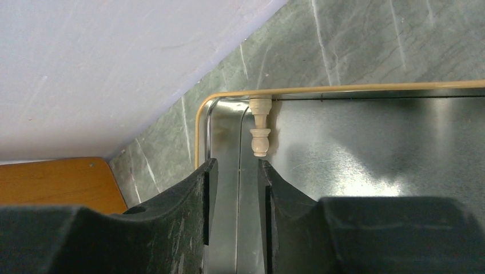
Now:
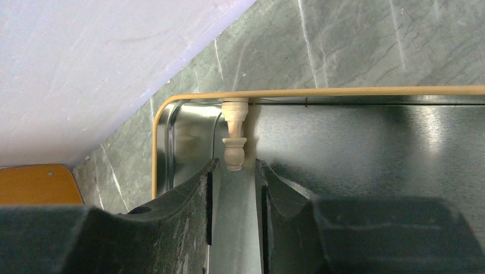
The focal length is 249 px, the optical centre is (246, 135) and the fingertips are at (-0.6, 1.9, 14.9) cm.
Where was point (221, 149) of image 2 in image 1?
[248, 139]
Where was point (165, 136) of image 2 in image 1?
[204, 128]
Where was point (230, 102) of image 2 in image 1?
[256, 98]
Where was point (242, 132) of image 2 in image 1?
[266, 124]
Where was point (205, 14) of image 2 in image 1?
[232, 23]
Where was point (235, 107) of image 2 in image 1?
[260, 102]
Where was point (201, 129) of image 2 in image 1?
[231, 122]
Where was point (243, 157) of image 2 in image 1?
[268, 145]
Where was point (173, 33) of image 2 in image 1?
[204, 40]
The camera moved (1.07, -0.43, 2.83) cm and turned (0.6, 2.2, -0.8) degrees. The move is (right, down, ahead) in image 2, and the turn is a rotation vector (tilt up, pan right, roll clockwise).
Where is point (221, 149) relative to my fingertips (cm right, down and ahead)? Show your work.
Match in image 1: (248, 139)
Lens distortion: small
With the camera's turn undone = (248, 139) rotated by (-0.6, -2.2, 0.8) degrees = (238, 142)
Disparity in x = 238 - 221 = 17 px
Pixels from centre = 238 - 246 = -8 px
Depth = (focal length × move right - pixels from centre × move ahead) / disparity = (249 × 1.07 - (-8) × 2.83) / 17 = (266.43 - (-22.64)) / 17 = 289.07 / 17 = 17.0 cm
Right of the camera = (x - centre x) × depth / focal length = (221 - 246) × 17.0 / 249 = -1.7 cm
Down from the camera = (y - centre y) × depth / focal length = (149 - 135) × 17.0 / 249 = 1.0 cm
Offset = (right, down, depth) - fingertips = (-1.7, 1.0, 17.0) - (-0.6, 1.9, 14.9) = (-1.1, -0.9, 2.1) cm
Between the fingers? no
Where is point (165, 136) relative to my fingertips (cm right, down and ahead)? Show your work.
Match in image 1: (204, 128)
Lens distortion: small
With the camera's turn undone = (204, 128) rotated by (-0.6, -2.2, 0.8) degrees = (194, 130)
Disparity in x = 194 - 165 = 29 px
Pixels from centre = 194 - 246 = -52 px
Depth = (focal length × move right - pixels from centre × move ahead) / disparity = (249 × 1.07 - (-52) × 2.83) / 29 = (266.43 - (-147.16)) / 29 = 413.59 / 29 = 14.3 cm
Right of the camera = (x - centre x) × depth / focal length = (165 - 246) × 14.3 / 249 = -4.7 cm
Down from the camera = (y - centre y) × depth / focal length = (136 - 135) × 14.3 / 249 = 0.1 cm
Offset = (right, down, depth) - fingertips = (-4.7, 0.1, 14.3) - (-0.6, 1.9, 14.9) = (-4.1, -1.8, -0.6) cm
Between the fingers? maybe
